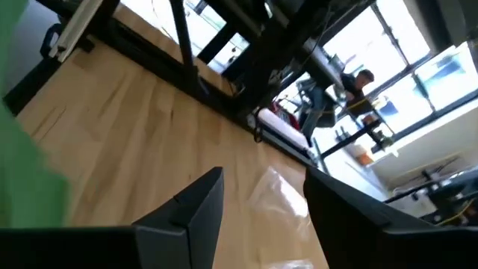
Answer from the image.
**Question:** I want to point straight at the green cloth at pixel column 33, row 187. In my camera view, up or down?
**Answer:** To face the green cloth at pixel column 33, row 187 head-on, the arm should shift in its camera frame down.

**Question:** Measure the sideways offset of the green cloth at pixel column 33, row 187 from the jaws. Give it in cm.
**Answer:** Seen from the wrist camera, the green cloth at pixel column 33, row 187 is offset from the fingertips by 23.5 cm left.

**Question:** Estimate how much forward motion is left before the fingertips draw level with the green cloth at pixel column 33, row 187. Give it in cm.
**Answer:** Moving straight along its axis, the tool tip reaches the level of the green cloth at pixel column 33, row 187 after 12.4 cm.

